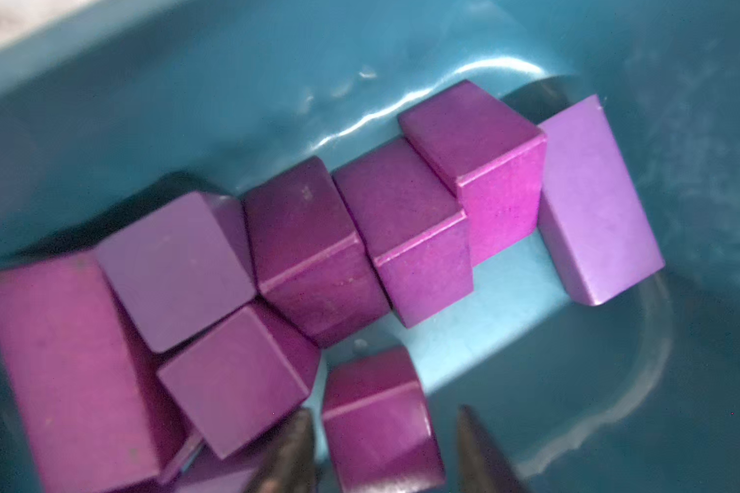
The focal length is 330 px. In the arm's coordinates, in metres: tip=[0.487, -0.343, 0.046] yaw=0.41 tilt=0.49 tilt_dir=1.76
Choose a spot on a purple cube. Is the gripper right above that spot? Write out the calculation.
Purple cube: pixel (381, 445)
Going straight down, the gripper lands at: (388, 421)
Offset right in the image ≈ -0.003 m
Offset up in the image ≈ -0.003 m
Image right, in the arm's axes = (cos(yaw), sin(yaw)) = (cos(0.41), sin(0.41)) = (0.917, 0.399)
Image up, in the arm's axes = (-sin(yaw), cos(yaw)) = (-0.399, 0.917)
Move = offset right · image right + offset up · image up = -0.003 · (0.917, 0.399) + (-0.003) · (-0.399, 0.917) = (-0.002, -0.004) m
Target = tip + move = (0.487, -0.343) + (-0.002, -0.004) = (0.485, -0.347) m
Distance to move = √((-0.002)² + (-0.004)²) = 0.004 m
Lined up (within 0.02 m)? 0.004 < 0.02, so yes
